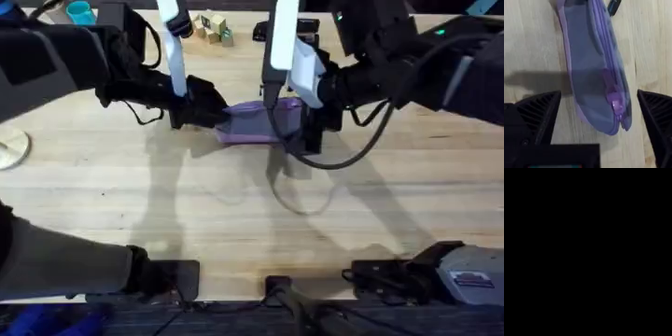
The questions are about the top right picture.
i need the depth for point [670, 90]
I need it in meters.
Close to 0.336 m.
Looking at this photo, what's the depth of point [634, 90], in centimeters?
I'd estimate 31.7 cm.
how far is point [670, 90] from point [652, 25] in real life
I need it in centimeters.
roughly 13.2 cm
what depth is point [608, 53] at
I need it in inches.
About 7.6 in.
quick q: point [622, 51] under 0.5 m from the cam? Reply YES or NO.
YES.
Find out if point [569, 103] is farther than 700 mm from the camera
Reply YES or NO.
NO.
